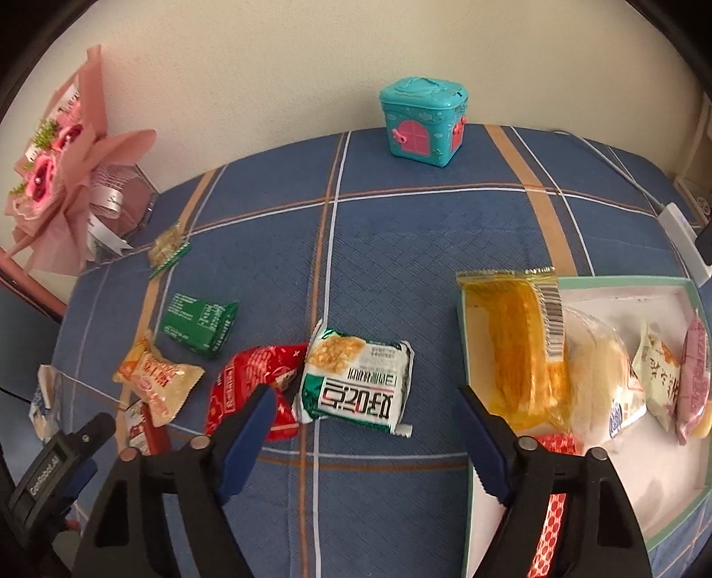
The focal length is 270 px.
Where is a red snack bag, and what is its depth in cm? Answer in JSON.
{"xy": [275, 366], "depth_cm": 16.3}
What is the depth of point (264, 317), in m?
0.216
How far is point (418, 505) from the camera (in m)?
0.140
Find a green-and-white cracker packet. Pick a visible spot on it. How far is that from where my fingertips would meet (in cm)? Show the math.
Where the fingertips would meet: at (363, 388), depth ≈ 12.9 cm
Green-and-white cracker packet: at (357, 380), depth ≈ 15.8 cm
Ahead = object depth - fingertip depth = 15.8 - 12.9 = 2.9 cm
Right of the fingertips ≈ -0.3 cm
Down from the fingertips ≈ 0.3 cm
Total distance = sqrt(ahead^2 + right^2 + down^2) = sqrt(2.9^2 + (-0.3)^2 + 0.3^2) = 2.9 cm
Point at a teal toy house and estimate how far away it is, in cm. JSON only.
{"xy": [423, 111], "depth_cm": 20.1}
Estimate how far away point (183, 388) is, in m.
0.182
